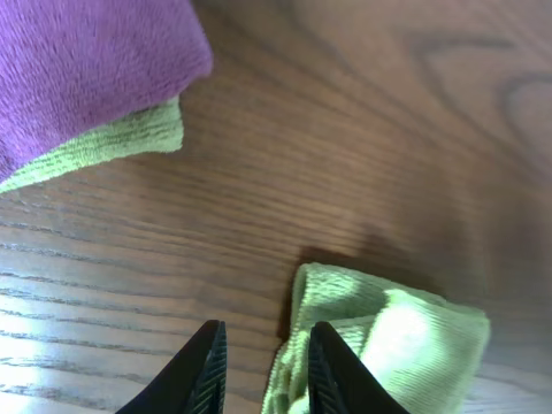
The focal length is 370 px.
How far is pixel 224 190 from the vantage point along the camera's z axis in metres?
0.20

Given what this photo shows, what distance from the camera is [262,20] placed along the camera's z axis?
0.652ft

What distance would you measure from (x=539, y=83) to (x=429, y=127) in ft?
0.41

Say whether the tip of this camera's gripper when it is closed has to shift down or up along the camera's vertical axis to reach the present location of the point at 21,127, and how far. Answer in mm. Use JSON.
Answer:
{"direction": "up", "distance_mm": 58}

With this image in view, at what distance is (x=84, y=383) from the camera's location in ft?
0.60

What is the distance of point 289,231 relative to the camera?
22.1cm

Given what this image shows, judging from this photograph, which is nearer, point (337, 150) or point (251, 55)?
point (251, 55)

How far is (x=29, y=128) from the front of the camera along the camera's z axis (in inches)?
4.42

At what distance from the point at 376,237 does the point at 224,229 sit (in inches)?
4.19

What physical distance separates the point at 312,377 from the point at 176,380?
0.04m

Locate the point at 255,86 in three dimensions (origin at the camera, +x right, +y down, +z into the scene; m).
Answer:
(-0.011, -0.065, 0.202)

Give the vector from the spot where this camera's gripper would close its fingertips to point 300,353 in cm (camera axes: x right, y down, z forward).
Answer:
(1.7, 4.6, 10.7)

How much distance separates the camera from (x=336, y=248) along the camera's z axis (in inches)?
9.37

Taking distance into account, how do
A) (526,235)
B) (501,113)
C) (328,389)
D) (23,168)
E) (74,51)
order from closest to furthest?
1. (328,389)
2. (74,51)
3. (23,168)
4. (501,113)
5. (526,235)

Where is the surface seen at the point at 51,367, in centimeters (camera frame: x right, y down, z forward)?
(-10.8, 7.7, 17.4)

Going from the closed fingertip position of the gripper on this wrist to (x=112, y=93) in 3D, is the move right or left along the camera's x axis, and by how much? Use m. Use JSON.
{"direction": "left", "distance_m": 0.050}

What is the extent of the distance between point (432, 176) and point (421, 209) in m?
0.03

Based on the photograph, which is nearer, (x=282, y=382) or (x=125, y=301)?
(x=125, y=301)

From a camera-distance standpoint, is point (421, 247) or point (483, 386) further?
point (483, 386)

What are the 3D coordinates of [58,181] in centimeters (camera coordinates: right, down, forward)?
(-9.9, -1.2, 16.5)

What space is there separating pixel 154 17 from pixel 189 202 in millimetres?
94

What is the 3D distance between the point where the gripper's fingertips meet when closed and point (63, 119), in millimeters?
91

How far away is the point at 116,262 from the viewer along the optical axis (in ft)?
0.59

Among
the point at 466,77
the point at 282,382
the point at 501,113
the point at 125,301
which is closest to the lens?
the point at 125,301

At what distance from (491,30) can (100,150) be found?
11.07 inches

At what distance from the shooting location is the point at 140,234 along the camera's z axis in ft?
0.60

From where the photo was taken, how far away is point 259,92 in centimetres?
20.3
